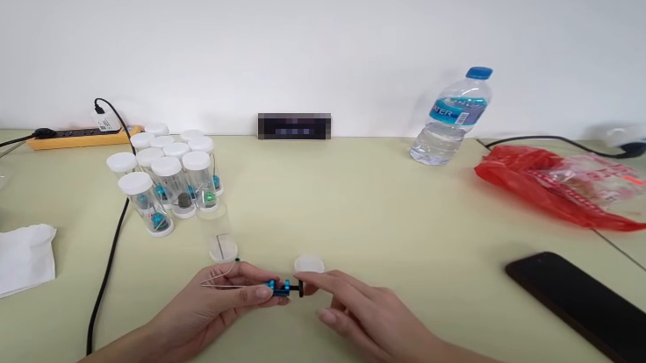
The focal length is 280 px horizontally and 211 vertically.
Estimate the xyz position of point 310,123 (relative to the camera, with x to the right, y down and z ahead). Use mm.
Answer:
(-27, -159, 561)

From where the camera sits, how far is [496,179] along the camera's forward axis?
503 millimetres

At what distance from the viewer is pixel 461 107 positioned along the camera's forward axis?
47.1 cm

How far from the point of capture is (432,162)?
57.9cm

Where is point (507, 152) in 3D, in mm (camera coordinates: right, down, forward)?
(315, -76, 567)

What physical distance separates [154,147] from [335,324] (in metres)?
0.315

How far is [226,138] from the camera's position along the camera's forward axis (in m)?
0.569

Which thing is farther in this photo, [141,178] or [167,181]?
[167,181]

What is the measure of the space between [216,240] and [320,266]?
13.1cm

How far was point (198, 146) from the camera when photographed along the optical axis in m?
0.346

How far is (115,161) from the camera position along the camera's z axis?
300 mm

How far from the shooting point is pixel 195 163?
326 mm

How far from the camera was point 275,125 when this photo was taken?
22.68 inches

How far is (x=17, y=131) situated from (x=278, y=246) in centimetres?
70.4

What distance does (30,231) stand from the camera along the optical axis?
12.31 inches

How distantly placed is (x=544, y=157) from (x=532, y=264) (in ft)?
0.883

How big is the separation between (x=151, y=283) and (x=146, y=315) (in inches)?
1.61

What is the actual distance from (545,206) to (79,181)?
28.52 inches

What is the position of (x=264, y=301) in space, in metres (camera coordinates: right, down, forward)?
(-0.059, 0.146, 0.284)
